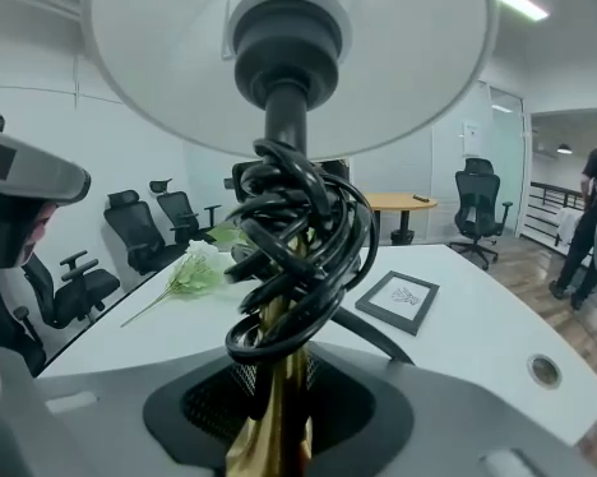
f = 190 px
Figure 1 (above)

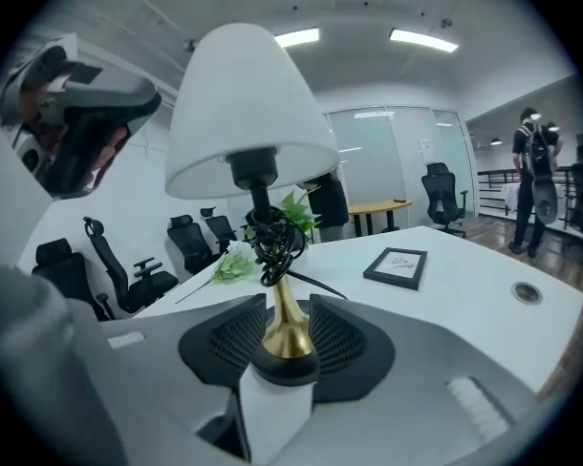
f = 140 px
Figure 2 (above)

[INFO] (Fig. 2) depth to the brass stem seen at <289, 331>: 0.14m
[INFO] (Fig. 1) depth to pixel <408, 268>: 0.43m
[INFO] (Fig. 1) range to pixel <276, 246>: 0.08m
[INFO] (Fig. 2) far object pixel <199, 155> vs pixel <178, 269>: pixel <178, 269>
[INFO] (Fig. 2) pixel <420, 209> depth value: 1.98m
